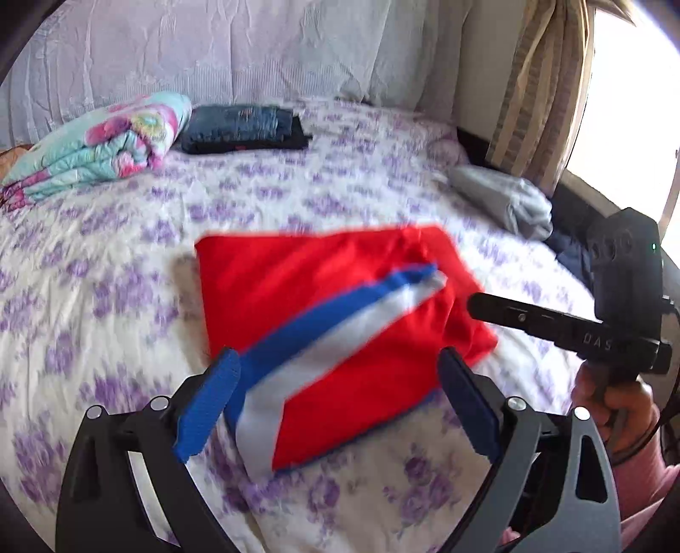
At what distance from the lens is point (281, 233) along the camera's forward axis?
0.29 meters

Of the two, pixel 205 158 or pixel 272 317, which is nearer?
pixel 272 317

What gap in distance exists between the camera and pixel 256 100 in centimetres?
66.2

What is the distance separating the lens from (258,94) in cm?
65.0

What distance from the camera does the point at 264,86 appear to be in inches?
25.06

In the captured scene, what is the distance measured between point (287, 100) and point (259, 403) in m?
0.84

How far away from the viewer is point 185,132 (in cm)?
46.6

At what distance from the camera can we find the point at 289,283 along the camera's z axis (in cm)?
18.7

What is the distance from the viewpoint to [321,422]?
0.412ft

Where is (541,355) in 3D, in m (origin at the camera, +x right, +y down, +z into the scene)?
(0.225, 0.083, 0.216)

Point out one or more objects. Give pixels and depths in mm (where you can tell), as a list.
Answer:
- folded flowered blanket [98, 144]
- flowered bedspread [127, 238]: 211 mm
- curtain [540, 85]
- folded grey garment [505, 204]: 430 mm
- red pants [322, 293]: 181 mm

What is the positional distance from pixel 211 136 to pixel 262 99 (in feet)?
1.07

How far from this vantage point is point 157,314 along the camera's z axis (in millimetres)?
163

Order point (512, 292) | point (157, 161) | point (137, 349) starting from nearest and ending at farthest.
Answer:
point (137, 349)
point (512, 292)
point (157, 161)

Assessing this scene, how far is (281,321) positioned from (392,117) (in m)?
0.91

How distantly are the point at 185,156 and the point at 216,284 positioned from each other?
43.3 centimetres

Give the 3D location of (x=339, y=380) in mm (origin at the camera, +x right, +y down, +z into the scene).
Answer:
(1, 58, 144)

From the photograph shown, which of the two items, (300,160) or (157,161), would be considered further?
(300,160)
